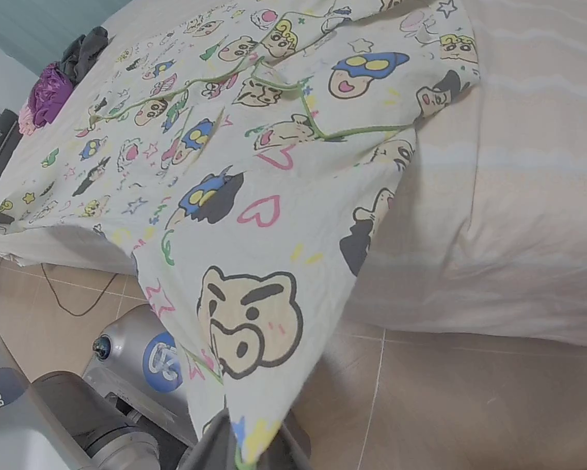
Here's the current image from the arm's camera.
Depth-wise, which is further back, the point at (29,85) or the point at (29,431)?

the point at (29,85)

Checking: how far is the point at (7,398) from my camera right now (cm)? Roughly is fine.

roughly 12 centimeters

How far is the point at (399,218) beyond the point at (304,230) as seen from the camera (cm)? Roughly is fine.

roughly 8 centimeters

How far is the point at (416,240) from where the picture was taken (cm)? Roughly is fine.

roughly 18 centimeters

